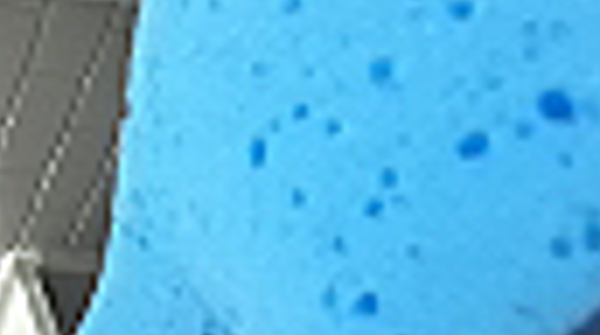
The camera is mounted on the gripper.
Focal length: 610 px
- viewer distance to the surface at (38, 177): 33.2 inches.
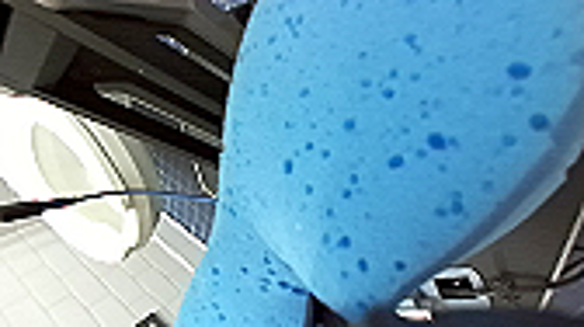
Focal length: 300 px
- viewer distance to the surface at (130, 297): 41.1 inches.
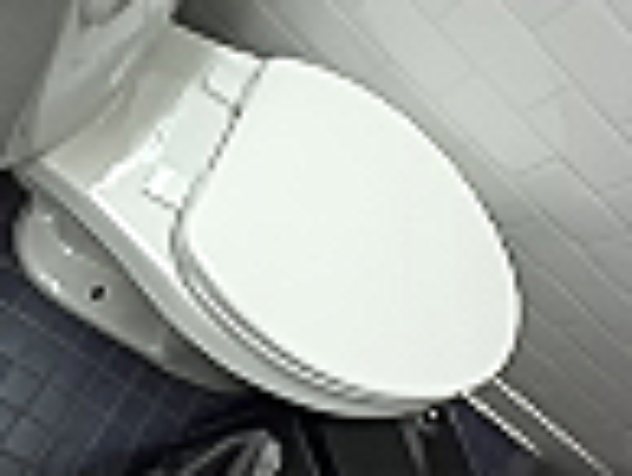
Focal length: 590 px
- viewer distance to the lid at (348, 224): 25.7 inches.
